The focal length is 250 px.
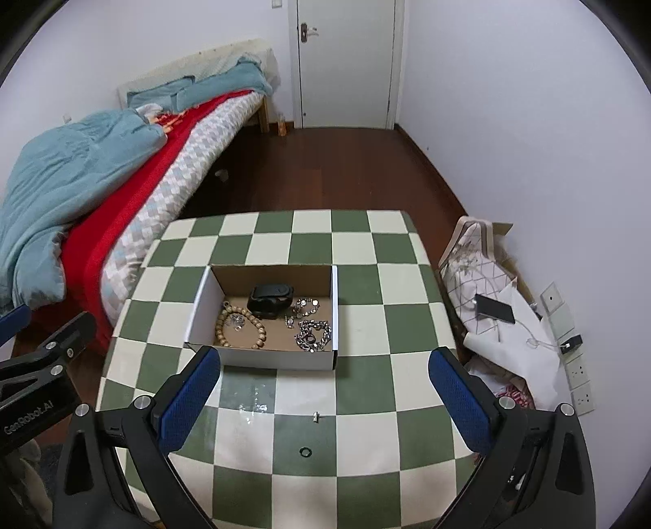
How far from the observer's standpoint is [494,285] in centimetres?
69.4

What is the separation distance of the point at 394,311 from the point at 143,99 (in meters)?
2.590

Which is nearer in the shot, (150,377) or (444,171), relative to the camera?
(150,377)

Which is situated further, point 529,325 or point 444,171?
point 444,171

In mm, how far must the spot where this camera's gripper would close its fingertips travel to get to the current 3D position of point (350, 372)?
201

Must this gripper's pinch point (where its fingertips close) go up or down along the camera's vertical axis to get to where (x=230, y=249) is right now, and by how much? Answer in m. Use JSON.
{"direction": "up", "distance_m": 0.087}

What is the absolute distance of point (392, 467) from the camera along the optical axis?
0.226 metres

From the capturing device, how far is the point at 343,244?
17.65 inches

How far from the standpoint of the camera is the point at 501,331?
572mm

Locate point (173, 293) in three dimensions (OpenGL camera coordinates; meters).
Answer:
(-0.263, -0.030, -0.382)

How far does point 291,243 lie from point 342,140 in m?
1.729

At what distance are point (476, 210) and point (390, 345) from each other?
1037 mm

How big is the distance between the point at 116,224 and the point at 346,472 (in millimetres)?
675

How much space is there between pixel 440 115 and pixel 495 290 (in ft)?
3.843

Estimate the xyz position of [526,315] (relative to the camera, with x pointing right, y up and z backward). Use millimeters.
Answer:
(637, -124, -592)

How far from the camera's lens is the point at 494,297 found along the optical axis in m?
0.661

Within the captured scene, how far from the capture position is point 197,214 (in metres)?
1.230

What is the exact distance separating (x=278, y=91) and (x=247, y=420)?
2319 mm

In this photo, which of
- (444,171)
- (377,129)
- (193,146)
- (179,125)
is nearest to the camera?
(193,146)

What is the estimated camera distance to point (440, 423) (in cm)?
25.6

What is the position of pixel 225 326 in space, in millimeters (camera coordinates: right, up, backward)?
(-145, -73, -346)

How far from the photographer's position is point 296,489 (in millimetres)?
211

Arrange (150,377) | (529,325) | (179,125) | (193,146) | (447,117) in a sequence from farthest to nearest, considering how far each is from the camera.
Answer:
(447,117)
(179,125)
(193,146)
(529,325)
(150,377)

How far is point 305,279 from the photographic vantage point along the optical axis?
1.139ft

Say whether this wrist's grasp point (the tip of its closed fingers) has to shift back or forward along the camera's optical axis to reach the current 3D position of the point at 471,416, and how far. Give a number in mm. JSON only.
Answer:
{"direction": "back", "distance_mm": 64}

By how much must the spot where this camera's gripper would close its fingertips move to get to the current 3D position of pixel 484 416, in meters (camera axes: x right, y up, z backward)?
(0.050, -0.008, 0.071)
